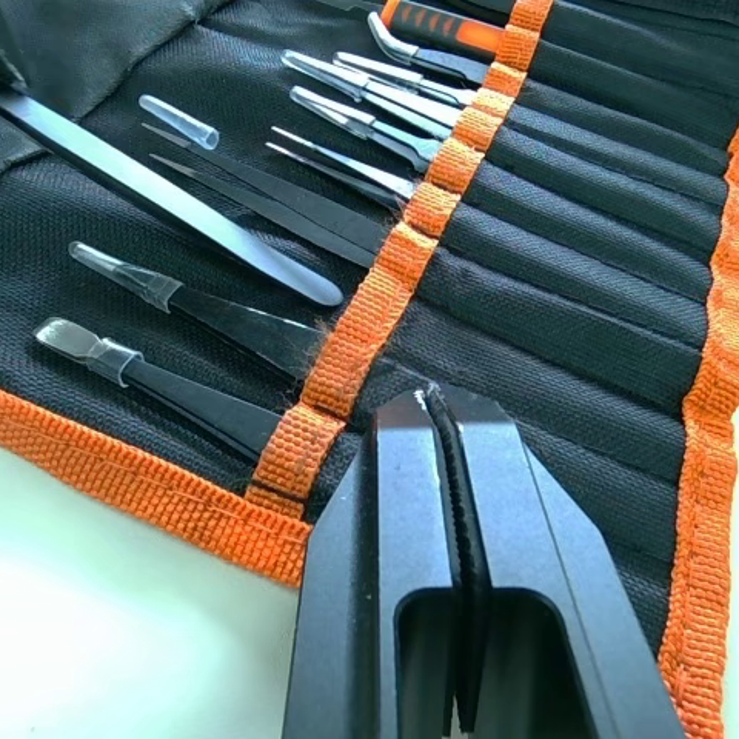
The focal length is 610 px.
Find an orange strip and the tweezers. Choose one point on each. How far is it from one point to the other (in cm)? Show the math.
Orange strip: at (296, 453), depth ≈ 10.0 cm
Tweezers: at (285, 345), depth ≈ 11.1 cm
Difference across the image ≈ 1.8 cm
Depth difference = 11.1 - 10.0 = 1.1 cm
Distance = sqrt(difference across the image^2 + depth difference^2) = sqrt(1.8^2 + 1.1^2) = 2.1 cm
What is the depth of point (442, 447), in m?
0.077
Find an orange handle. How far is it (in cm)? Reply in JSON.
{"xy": [439, 30], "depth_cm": 15.9}
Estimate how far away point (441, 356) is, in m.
0.113
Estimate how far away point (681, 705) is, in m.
0.086
